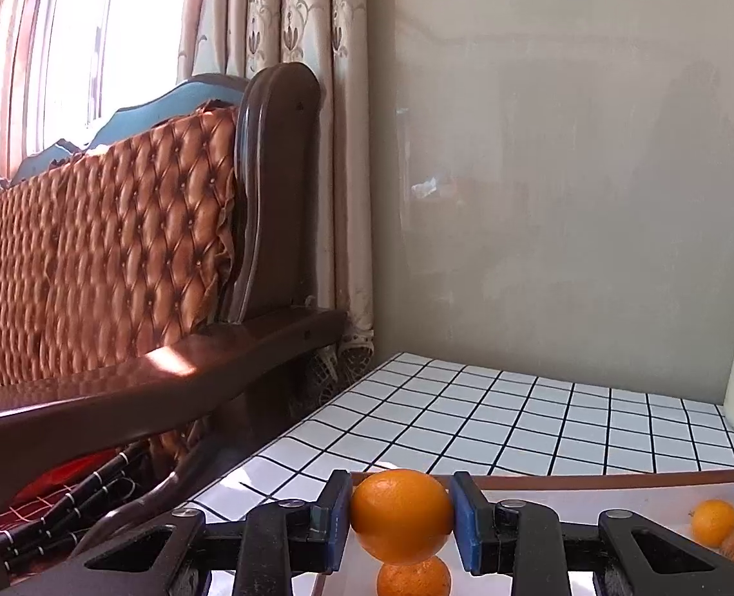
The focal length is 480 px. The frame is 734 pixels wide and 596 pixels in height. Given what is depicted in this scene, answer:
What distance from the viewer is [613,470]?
0.357 m

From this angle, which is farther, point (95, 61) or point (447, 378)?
point (95, 61)

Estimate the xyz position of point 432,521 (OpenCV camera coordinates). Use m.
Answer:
(0.018, 0.061, 0.121)

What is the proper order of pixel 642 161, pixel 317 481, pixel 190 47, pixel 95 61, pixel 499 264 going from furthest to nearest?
pixel 95 61, pixel 190 47, pixel 499 264, pixel 642 161, pixel 317 481

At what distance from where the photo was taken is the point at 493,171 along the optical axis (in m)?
0.600

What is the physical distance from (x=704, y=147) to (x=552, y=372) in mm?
360

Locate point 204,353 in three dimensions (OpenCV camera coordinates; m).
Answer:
(-0.162, 0.052, 0.461)

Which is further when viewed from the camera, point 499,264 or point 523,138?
point 499,264

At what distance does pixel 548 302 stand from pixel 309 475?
38.3 centimetres

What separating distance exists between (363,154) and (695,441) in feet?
1.774

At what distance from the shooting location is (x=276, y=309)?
606 millimetres

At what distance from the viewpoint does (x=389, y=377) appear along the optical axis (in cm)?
58.0

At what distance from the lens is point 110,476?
50.2 centimetres

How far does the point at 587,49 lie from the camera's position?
51.0 cm

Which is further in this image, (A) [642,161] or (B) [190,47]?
(B) [190,47]

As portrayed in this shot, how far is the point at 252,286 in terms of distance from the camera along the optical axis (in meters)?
0.564

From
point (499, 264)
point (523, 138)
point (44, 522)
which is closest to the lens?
point (44, 522)

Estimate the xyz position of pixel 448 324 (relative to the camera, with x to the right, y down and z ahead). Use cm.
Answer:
(11.2, 3.5, 66.3)

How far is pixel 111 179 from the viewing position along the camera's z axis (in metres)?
0.694

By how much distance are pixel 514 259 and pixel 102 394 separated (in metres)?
0.497

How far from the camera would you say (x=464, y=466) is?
377mm

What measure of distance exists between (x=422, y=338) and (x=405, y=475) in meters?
0.559

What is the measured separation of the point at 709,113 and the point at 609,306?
0.288 m
